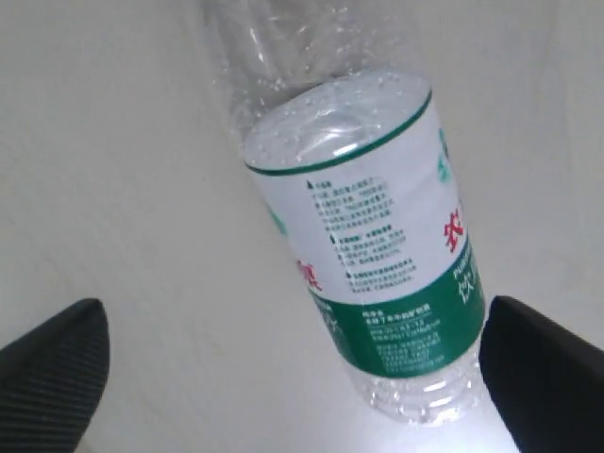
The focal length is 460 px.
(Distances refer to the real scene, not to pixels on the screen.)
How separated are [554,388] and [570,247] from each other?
0.521ft

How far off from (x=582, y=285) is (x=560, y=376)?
6.98 inches

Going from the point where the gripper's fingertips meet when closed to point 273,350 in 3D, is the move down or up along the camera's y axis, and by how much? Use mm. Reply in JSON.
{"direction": "down", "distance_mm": 39}

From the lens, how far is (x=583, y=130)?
0.198m

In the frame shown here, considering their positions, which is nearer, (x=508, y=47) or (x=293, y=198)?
(x=293, y=198)

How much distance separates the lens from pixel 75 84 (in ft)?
0.530

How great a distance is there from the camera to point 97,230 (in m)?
0.187

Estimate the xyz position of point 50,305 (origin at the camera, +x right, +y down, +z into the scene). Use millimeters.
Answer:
(-107, 42, 200)

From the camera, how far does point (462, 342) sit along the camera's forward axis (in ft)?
0.523

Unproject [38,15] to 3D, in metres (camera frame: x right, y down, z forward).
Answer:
(-0.084, -0.061, 0.150)

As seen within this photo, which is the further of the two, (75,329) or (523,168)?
(523,168)

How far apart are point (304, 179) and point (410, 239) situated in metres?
0.036

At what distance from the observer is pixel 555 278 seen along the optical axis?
23.5 centimetres

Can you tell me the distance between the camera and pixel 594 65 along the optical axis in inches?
7.28

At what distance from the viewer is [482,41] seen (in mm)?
176

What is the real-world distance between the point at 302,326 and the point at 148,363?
75 millimetres

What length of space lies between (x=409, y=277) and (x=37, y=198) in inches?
5.50

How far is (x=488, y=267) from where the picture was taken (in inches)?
8.93

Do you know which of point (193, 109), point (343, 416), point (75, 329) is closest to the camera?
point (75, 329)

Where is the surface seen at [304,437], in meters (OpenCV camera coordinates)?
(0.002, 0.130, 0.264)

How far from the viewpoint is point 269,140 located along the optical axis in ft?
0.457

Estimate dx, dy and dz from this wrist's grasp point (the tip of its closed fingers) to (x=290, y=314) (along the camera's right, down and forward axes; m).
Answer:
(-0.004, 0.019, 0.101)

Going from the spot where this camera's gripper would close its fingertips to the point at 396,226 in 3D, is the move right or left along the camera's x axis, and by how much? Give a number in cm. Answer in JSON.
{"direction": "right", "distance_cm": 2.8}

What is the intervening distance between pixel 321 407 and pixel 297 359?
3.9 cm

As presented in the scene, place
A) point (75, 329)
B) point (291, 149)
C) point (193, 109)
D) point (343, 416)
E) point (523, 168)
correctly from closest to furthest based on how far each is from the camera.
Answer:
point (75, 329) → point (291, 149) → point (193, 109) → point (523, 168) → point (343, 416)

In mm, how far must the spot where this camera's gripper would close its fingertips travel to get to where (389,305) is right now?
38

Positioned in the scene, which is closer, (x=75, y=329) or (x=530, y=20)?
(x=75, y=329)
